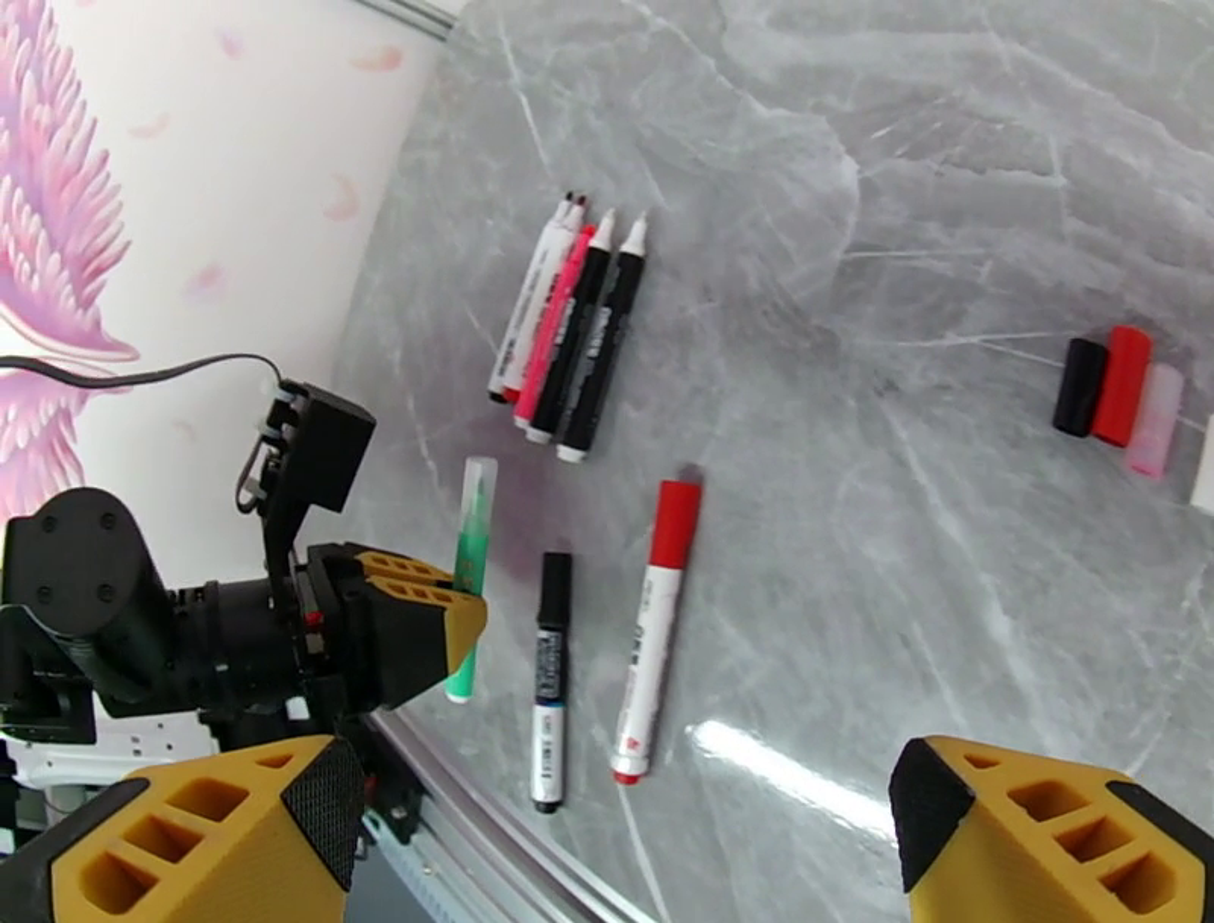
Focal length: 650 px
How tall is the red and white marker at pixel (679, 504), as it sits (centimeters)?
Its top is 1.6 cm up.
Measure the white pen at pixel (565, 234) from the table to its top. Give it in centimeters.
It stands 1.6 cm high.
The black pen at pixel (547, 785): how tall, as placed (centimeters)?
It's 1.6 cm tall.
